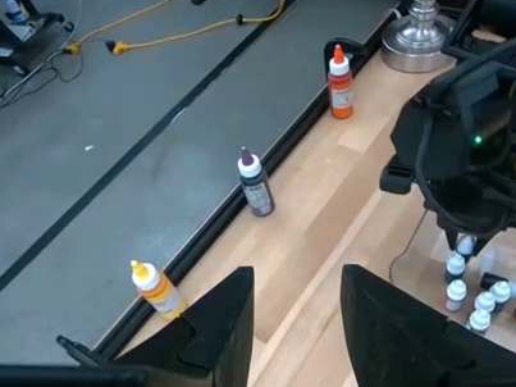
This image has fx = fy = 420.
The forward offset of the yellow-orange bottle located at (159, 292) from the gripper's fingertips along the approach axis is 31.3cm.
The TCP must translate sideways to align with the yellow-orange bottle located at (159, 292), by 11.3cm to the left.
